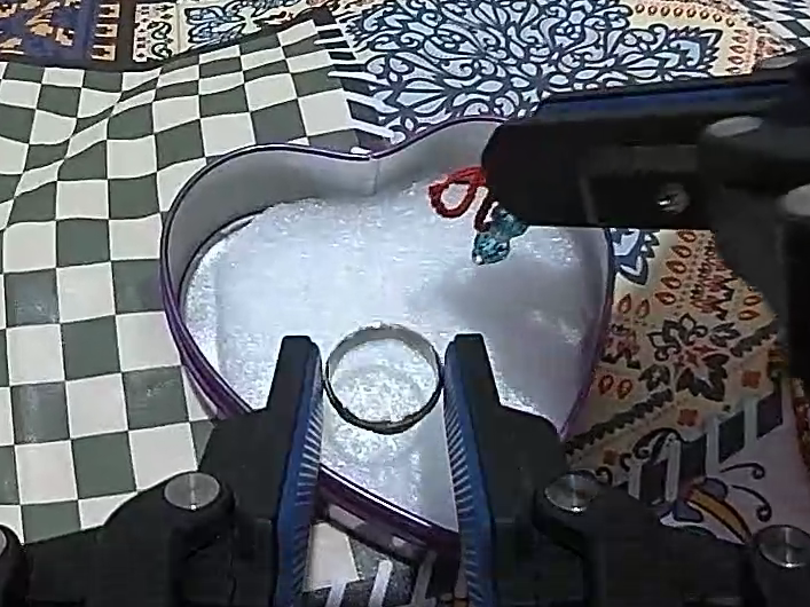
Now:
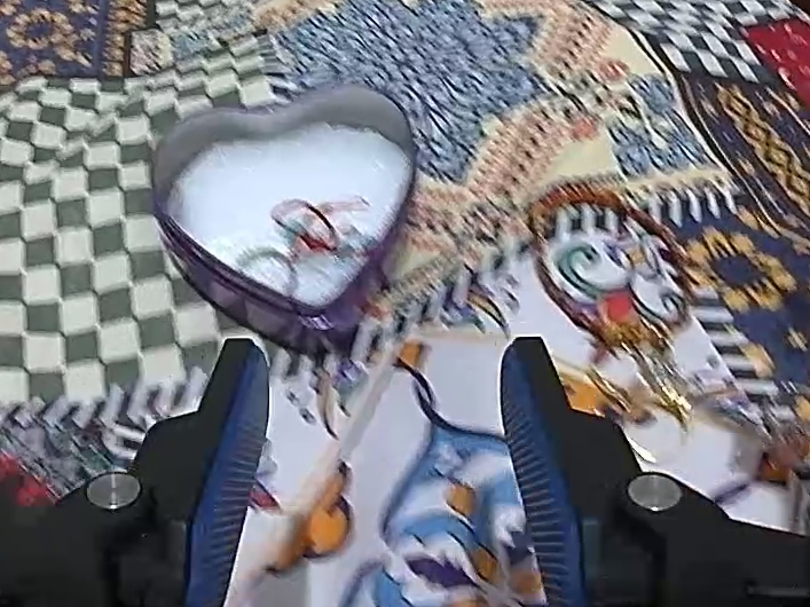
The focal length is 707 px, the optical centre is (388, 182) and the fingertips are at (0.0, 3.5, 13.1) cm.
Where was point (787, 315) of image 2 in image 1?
out of view
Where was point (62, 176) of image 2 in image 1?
[18, 230]
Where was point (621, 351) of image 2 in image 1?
out of view
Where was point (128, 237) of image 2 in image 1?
[123, 349]
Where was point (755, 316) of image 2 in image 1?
out of view
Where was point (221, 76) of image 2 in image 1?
[267, 78]
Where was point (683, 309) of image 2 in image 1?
out of view
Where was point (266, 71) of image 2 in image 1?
[337, 76]
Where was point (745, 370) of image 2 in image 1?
out of view
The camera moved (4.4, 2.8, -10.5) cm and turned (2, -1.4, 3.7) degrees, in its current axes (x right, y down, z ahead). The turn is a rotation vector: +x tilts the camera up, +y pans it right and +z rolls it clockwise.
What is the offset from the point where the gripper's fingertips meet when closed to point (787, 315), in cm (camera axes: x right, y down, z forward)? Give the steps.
Match in image 1: out of view, so can't triangulate
Depth by eye: about 21.0 cm
Right of the camera: about 13.6 cm
Down from the camera: about 4.6 cm
From the fingertips = (right, down, depth) - fingertips = (13.6, 4.6, 21.0) - (0.0, 3.5, 13.1) = (13.6, 1.1, 7.9) cm
Would the fingertips close on that exact spot? no
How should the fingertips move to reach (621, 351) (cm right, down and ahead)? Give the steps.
Match in image 1: out of view, so can't triangulate
Depth by eye: about 20.4 cm
Right of the camera: about 7.2 cm
Down from the camera: about 5.2 cm
From the fingertips = (right, down, depth) - fingertips = (7.2, 5.2, 20.4) - (0.0, 3.5, 13.1) = (7.2, 1.7, 7.3) cm
Would the fingertips close on that exact spot? no
